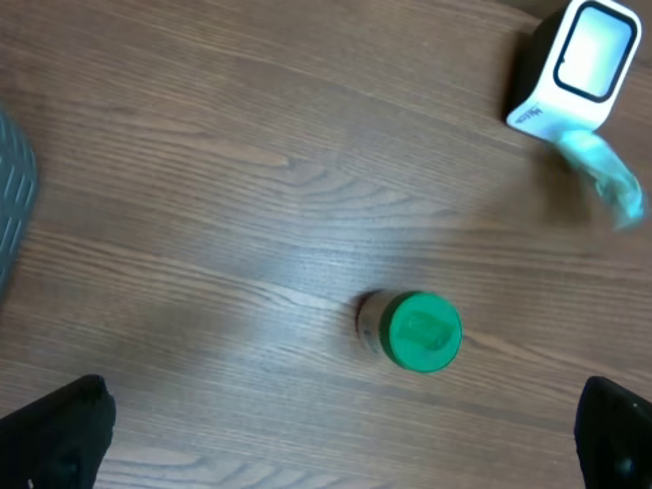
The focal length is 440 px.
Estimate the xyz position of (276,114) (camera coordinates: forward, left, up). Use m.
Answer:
(0.430, 0.048, 0.126)

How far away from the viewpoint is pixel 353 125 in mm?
448

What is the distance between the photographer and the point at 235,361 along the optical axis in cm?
40.1

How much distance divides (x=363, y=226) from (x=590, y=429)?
0.369 metres

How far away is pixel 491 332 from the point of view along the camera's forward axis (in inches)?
18.33

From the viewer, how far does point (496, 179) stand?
482mm

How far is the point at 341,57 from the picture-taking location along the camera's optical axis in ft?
1.482

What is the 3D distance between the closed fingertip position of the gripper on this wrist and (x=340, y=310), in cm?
33.5

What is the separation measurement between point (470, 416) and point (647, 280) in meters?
0.279

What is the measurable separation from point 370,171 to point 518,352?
25.1 cm

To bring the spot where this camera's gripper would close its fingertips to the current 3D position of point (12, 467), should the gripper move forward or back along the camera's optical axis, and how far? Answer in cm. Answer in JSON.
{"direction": "back", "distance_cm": 2.7}

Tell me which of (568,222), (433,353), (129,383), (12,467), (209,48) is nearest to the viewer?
(12,467)

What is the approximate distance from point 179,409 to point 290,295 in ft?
0.456

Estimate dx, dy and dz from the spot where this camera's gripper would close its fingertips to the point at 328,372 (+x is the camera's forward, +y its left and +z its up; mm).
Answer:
(326, -2, -88)

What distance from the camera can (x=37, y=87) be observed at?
382 millimetres

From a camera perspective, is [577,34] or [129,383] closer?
[129,383]

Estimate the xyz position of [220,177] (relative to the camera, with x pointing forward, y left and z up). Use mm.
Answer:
(413, 98, 63)

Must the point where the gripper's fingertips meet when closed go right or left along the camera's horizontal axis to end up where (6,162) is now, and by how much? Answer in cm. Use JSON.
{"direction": "left", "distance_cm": 20.4}

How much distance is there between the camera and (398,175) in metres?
0.455

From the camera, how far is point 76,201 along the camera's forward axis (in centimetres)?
38.2

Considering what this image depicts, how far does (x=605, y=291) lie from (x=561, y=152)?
0.168 m

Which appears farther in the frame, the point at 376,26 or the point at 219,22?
the point at 376,26

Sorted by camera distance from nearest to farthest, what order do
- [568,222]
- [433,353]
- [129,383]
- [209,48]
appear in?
[433,353]
[129,383]
[209,48]
[568,222]

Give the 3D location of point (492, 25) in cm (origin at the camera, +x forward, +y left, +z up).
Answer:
(49.8, -18.9, 24.9)

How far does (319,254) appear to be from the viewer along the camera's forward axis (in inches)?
16.87

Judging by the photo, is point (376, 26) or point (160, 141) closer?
point (160, 141)

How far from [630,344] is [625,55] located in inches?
12.57
